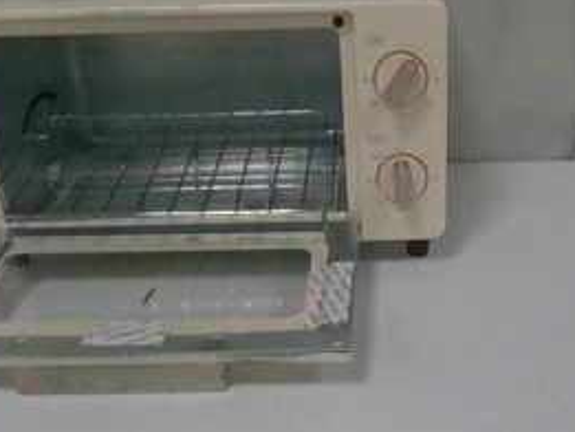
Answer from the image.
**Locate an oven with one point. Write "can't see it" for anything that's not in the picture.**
(183, 106)

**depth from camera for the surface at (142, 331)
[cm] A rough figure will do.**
54

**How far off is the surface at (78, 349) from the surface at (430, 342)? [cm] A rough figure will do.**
22

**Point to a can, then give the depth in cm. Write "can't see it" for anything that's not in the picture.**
can't see it

